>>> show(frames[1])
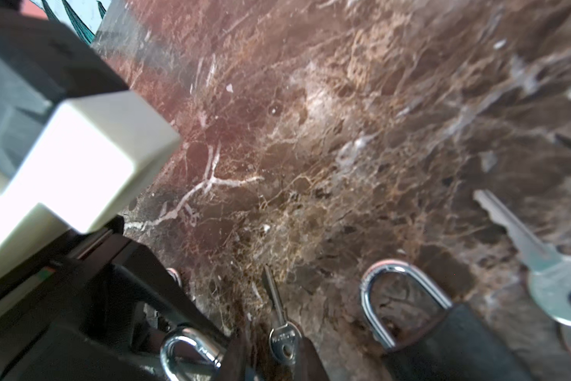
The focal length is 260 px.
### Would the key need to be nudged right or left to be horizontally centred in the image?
Left

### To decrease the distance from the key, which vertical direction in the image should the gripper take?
Up

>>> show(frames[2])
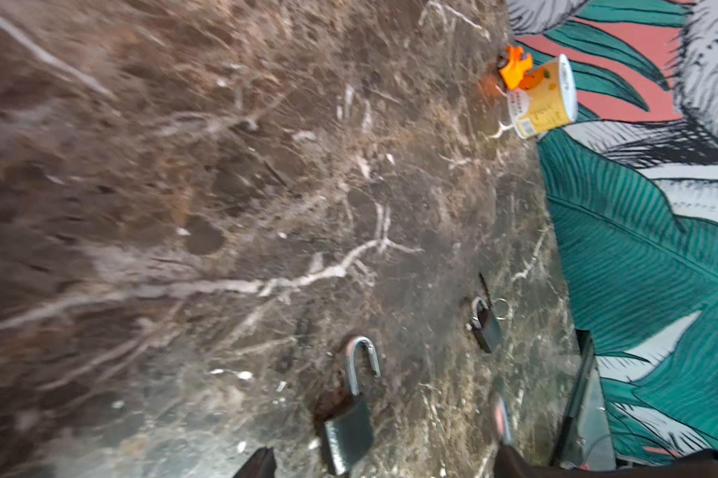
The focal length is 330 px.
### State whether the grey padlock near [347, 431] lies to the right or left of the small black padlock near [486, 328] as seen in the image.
Left

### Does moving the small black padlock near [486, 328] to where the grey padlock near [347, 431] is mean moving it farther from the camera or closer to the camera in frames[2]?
Closer

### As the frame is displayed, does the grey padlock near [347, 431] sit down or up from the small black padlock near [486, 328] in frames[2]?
Down

